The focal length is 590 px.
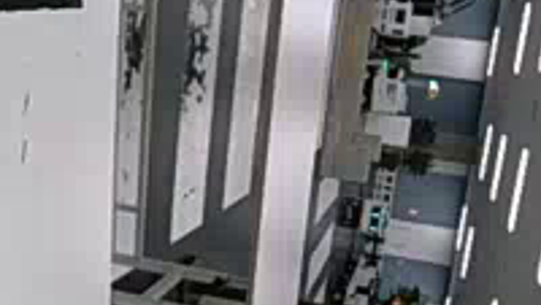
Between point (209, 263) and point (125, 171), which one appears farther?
point (209, 263)

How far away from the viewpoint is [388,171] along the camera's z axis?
1343.8cm

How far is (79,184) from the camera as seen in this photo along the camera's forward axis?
0.552 meters

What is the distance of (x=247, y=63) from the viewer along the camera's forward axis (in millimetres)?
3515

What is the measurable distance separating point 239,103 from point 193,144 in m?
0.687

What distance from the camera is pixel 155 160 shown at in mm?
2508

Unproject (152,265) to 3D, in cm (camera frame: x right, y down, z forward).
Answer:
(-37.9, 37.0, 190.9)

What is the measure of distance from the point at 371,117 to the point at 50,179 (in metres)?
10.287

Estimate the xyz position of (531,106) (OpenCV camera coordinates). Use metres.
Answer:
(3.844, -0.677, 8.460)

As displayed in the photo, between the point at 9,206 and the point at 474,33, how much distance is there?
13.685m

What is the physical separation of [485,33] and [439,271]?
550.9 centimetres

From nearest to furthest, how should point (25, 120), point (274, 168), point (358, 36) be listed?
point (25, 120) → point (274, 168) → point (358, 36)

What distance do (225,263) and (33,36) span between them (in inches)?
129.27

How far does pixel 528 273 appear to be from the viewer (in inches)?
277.67

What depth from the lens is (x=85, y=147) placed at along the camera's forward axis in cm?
55.3

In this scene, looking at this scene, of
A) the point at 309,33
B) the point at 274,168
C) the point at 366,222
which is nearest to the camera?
the point at 274,168

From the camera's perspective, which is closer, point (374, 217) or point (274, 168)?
point (274, 168)

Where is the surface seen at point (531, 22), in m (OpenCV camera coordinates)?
(4.271, -2.123, 9.457)

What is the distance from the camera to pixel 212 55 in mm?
2935

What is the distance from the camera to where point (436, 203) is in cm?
1330.0

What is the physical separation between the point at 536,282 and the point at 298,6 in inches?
250.86

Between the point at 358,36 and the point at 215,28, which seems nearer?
the point at 215,28

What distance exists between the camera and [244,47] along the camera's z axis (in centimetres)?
339.6
